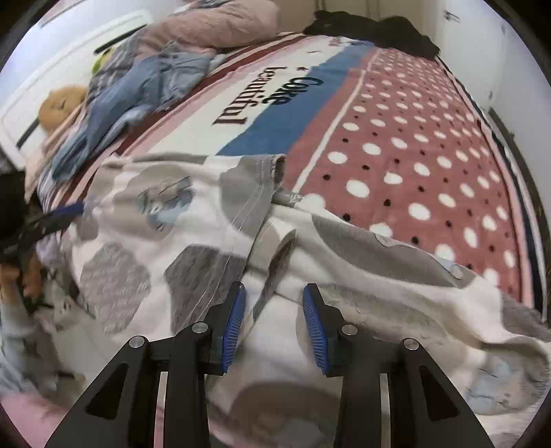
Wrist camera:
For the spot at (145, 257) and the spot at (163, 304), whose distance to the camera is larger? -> It would be the spot at (145, 257).
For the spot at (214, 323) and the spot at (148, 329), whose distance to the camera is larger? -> It would be the spot at (148, 329).
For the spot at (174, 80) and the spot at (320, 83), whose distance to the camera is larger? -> It would be the spot at (174, 80).
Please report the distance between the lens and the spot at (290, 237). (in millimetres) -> 124 mm.
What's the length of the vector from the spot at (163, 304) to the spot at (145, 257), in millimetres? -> About 45 mm.
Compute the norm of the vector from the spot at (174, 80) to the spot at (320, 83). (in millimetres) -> About 360 mm.
